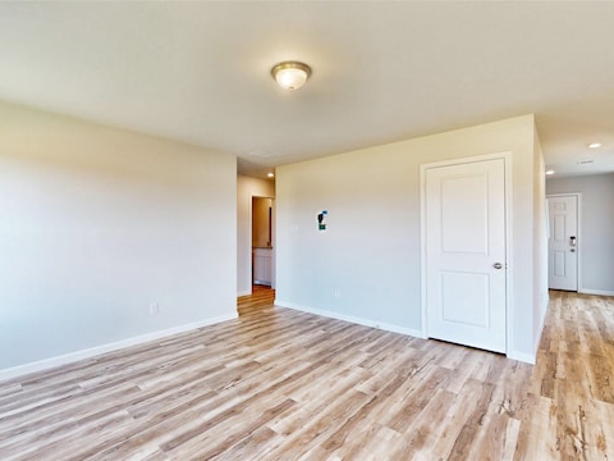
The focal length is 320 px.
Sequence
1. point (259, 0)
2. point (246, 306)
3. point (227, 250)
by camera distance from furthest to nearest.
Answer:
point (246, 306)
point (227, 250)
point (259, 0)

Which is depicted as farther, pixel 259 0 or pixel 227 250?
pixel 227 250

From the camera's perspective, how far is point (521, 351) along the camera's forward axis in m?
3.46

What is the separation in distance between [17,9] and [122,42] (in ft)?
1.65

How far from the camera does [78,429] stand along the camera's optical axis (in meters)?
2.03

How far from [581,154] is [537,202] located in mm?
2205

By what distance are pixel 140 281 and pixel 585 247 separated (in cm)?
838

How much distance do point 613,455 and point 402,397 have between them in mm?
1186

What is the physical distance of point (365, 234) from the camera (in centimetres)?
463

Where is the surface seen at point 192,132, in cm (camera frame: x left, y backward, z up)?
(134, -367, 113)

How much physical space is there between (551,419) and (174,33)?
353 centimetres

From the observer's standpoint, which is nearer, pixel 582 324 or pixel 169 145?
pixel 169 145

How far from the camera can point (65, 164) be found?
306cm

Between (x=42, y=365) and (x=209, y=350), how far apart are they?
155 cm

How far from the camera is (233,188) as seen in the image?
15.7 ft

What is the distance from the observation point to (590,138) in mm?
4329

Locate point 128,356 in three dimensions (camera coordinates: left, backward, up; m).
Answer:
(1.87, -3.24, -1.32)

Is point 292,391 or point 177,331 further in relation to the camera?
point 177,331

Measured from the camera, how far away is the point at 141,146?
3674 millimetres

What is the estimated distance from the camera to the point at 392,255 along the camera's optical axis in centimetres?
437

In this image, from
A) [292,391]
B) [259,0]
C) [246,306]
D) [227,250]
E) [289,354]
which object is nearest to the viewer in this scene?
[259,0]

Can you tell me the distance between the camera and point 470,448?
205cm

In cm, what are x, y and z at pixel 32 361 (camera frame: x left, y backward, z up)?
(257, -281, -122)
